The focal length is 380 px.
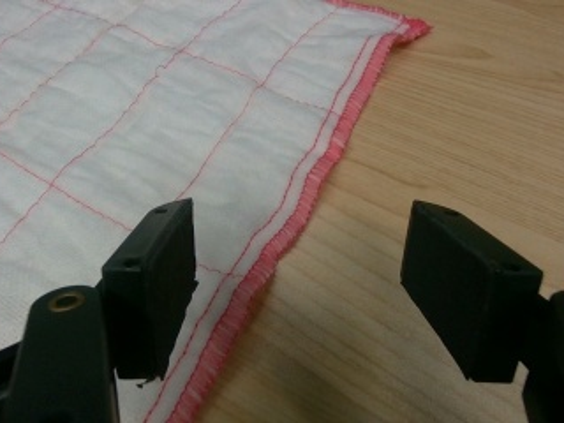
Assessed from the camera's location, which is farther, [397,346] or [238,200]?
[238,200]

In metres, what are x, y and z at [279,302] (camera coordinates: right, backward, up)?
(-0.001, -0.126, -0.030)

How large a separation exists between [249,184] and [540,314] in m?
0.105

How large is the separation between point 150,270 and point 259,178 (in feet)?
0.290

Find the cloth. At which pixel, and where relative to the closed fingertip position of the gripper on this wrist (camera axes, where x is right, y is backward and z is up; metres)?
(66, 133), offset (-0.098, -0.051, 0.041)

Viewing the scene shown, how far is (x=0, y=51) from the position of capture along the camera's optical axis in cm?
19.3

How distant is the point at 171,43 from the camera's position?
0.649ft

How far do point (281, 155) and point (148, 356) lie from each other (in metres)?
0.105

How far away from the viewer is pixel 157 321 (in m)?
0.070

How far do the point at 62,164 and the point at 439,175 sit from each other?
15.4cm

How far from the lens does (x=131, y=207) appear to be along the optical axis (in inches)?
5.65

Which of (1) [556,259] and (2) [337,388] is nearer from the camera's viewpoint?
(2) [337,388]

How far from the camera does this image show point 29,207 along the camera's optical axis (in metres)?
0.143

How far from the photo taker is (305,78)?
18.4cm

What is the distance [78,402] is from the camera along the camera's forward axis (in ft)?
0.148

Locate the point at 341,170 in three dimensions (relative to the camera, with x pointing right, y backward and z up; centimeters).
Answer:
(2.3, -15.5, 1.7)

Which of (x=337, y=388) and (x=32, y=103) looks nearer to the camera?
(x=337, y=388)

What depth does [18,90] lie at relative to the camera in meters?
0.177
